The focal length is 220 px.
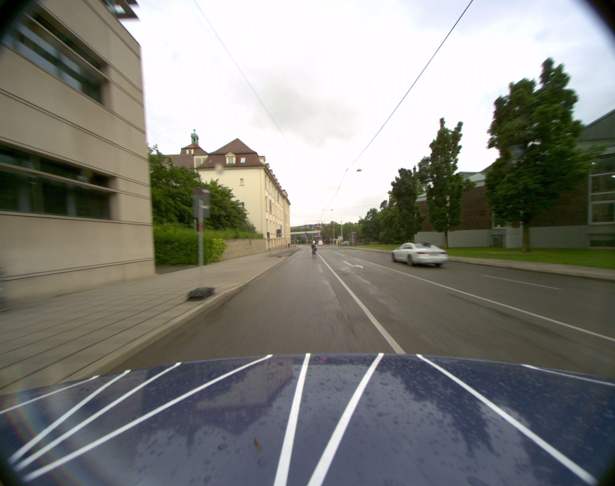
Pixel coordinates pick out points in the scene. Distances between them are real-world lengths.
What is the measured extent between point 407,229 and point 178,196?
34.2m

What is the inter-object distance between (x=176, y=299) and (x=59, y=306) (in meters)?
2.92

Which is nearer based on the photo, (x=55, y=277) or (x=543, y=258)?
(x=55, y=277)

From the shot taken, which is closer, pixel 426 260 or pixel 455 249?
pixel 426 260

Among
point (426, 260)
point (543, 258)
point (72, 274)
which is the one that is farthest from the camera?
point (543, 258)

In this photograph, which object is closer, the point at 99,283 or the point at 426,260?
the point at 99,283

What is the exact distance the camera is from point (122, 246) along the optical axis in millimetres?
8609

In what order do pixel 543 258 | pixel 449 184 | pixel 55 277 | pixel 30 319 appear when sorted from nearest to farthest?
1. pixel 30 319
2. pixel 55 277
3. pixel 543 258
4. pixel 449 184

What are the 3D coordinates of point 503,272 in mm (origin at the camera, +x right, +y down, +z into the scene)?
(10162, 1405, 11275)

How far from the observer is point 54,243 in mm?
6315

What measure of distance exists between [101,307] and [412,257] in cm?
1400

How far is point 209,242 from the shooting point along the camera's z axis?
662 inches

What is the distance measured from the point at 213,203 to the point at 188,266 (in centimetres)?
1446

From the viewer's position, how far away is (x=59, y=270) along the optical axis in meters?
6.40

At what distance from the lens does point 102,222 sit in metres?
8.35

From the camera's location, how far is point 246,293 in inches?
298

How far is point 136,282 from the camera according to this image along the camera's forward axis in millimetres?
9238

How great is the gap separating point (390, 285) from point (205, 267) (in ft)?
41.9

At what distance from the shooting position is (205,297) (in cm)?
580

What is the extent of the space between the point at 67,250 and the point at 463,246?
39938 mm

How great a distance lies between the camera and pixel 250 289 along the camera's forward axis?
8161 mm

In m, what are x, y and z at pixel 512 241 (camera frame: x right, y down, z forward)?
(22.04, -0.46, 23.37)

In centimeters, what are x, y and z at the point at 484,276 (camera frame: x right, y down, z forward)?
(839, 147, 1032)
